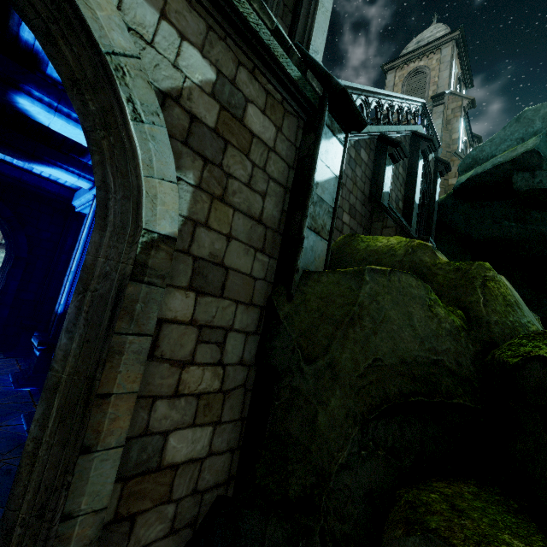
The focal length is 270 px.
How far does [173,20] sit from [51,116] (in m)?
4.19

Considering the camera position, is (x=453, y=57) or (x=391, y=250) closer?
(x=391, y=250)

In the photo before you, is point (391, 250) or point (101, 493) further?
point (391, 250)

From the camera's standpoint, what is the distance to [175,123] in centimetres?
255

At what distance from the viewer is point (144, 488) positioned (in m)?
2.42

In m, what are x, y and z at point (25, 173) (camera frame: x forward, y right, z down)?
(9.44, -8.57, -3.44)

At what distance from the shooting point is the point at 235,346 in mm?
3150

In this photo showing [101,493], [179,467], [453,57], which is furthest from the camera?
[453,57]

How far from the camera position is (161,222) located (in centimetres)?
240

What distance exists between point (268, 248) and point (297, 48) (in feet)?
11.6

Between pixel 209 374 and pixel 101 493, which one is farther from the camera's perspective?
pixel 209 374

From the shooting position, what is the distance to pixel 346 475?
217 cm

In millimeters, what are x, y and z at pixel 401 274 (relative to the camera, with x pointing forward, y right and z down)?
(3123, 1459, 15)

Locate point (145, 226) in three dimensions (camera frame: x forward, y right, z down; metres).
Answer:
(2.30, -1.07, -0.40)

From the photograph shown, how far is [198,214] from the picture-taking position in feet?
9.04

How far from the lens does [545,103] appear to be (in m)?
9.55

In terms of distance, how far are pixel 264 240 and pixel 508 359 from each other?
2698 mm

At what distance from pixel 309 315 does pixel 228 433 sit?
163cm

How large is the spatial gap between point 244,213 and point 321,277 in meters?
1.21

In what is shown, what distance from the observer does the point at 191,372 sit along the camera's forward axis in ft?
8.95

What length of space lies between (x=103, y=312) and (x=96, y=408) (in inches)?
28.1

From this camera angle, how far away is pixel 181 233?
8.61ft

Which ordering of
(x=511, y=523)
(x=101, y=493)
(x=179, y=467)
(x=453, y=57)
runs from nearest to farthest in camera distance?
(x=511, y=523)
(x=101, y=493)
(x=179, y=467)
(x=453, y=57)
